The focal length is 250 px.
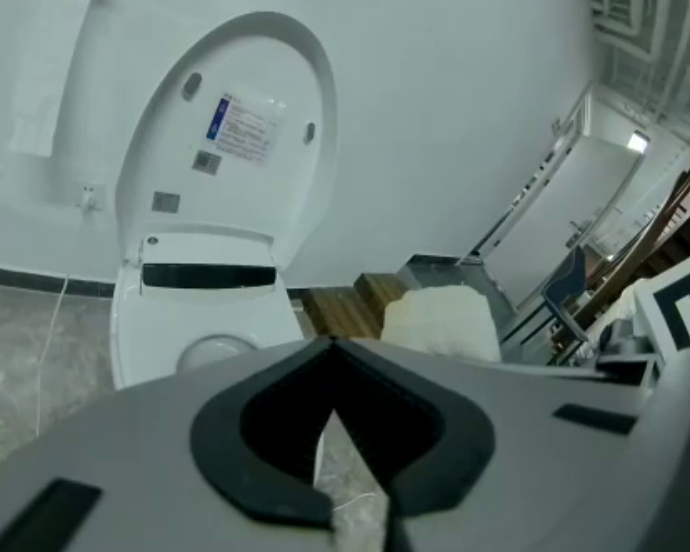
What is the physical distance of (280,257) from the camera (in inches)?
24.84

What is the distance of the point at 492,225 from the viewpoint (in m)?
2.10

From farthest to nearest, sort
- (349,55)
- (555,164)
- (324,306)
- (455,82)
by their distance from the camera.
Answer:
(555,164) > (324,306) > (455,82) > (349,55)

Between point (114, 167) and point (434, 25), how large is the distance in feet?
3.33

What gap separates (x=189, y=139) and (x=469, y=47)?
0.99m

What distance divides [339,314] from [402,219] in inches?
22.95

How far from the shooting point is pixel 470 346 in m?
0.15

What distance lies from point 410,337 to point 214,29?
18.30 inches

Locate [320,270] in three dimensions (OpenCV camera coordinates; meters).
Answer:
(-0.119, -0.023, 1.243)

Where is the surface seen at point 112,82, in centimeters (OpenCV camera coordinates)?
(-49.3, -37.8, 29.6)

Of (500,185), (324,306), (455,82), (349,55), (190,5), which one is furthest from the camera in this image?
(500,185)

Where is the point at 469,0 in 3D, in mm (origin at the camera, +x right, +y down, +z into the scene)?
(448, -872, 476)

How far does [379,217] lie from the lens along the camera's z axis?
1146 millimetres

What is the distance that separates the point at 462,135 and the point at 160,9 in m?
1.20

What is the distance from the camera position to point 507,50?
27.92 inches

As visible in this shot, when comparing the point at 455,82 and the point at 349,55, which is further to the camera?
the point at 455,82

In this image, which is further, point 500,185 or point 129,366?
point 500,185

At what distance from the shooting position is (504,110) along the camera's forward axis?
1003mm

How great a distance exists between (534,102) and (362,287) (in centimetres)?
154.9

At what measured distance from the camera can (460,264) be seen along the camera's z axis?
2.42 m

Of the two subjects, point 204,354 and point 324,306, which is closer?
point 204,354

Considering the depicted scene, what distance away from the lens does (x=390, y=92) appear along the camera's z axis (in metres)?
0.66

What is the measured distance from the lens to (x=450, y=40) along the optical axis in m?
0.58
